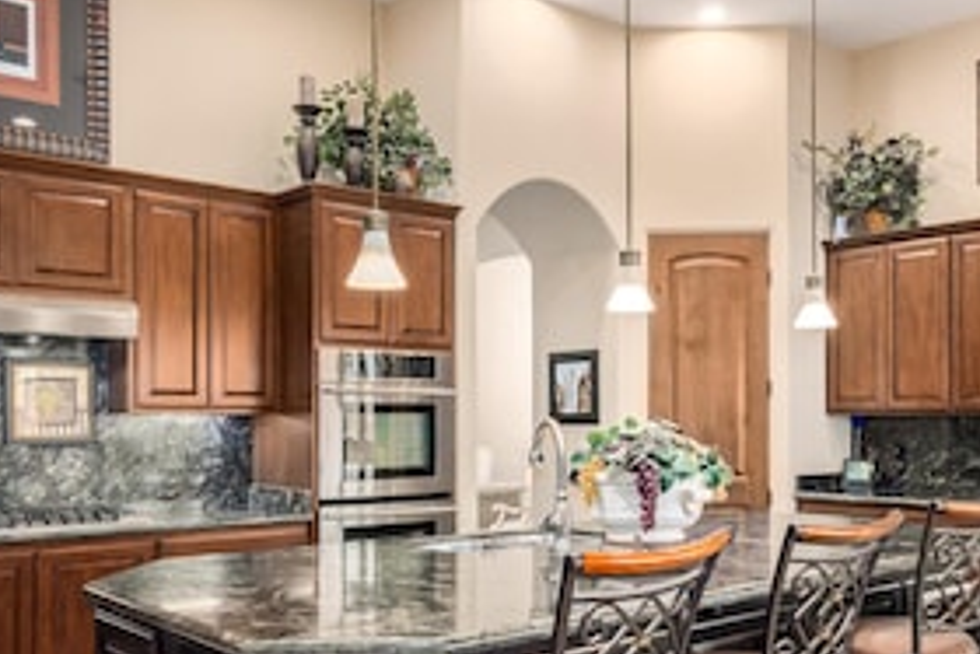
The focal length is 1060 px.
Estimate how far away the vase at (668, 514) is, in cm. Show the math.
Edges: (597, 503), (702, 517)
Physical size ≈ 33.5 cm
Size in pixels = √((702 - 597)² + (517 - 503)²) = 106 px
Distance = focal length × physical size / size in pixels = 1060 × 33.5 / 106 = 335.0 cm
